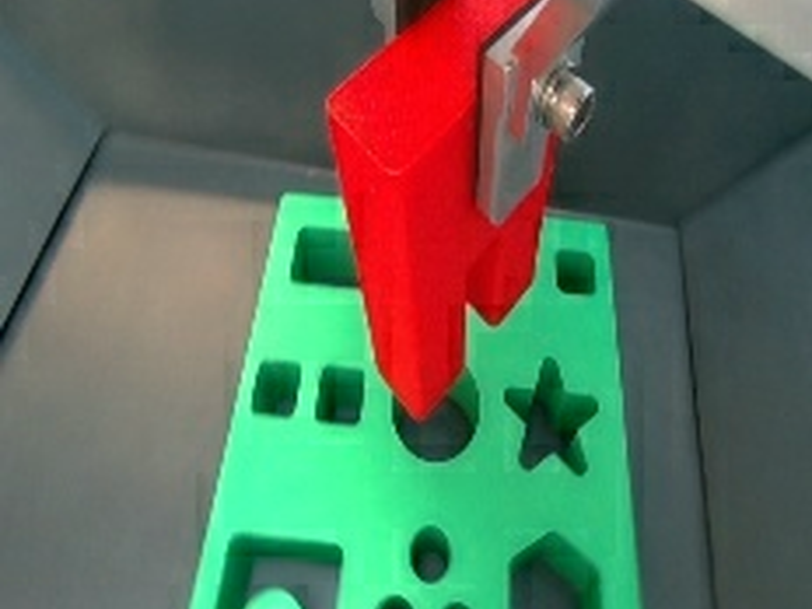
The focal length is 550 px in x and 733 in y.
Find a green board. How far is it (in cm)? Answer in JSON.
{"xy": [351, 544], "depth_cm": 29.0}
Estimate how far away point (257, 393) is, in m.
0.330
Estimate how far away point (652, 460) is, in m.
0.361
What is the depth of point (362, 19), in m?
0.391
